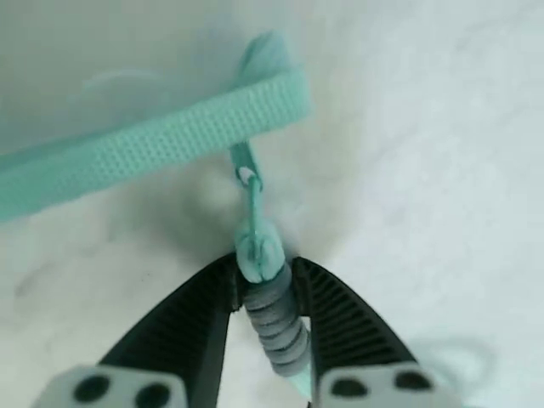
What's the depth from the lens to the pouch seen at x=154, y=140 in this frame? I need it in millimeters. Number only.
99
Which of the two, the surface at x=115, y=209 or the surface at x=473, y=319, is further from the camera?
surface at x=473, y=319
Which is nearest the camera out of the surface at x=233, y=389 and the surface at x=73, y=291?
surface at x=73, y=291
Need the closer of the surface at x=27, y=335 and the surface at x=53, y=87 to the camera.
surface at x=53, y=87
